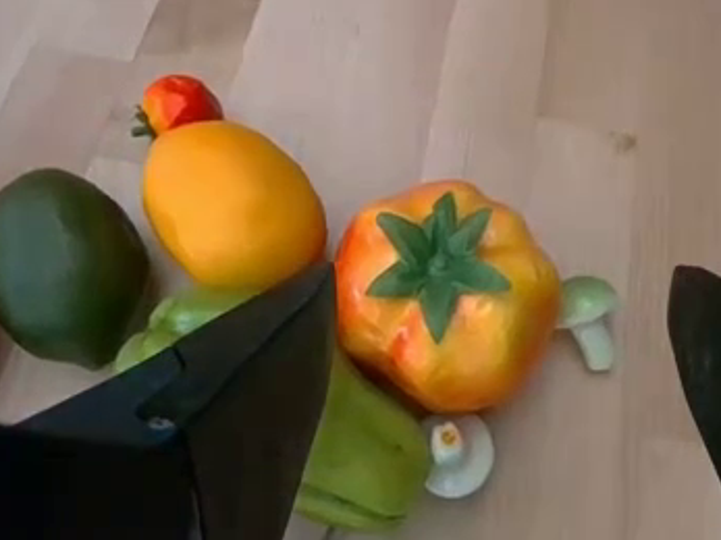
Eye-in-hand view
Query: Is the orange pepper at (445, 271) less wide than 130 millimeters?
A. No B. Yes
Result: B
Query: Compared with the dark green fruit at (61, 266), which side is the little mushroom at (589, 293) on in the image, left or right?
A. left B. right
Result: B
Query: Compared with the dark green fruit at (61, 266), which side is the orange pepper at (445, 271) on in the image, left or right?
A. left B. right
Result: B
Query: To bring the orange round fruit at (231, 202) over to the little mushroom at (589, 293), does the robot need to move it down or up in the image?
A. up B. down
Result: B
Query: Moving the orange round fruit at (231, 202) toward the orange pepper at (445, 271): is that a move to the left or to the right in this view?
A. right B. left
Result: A
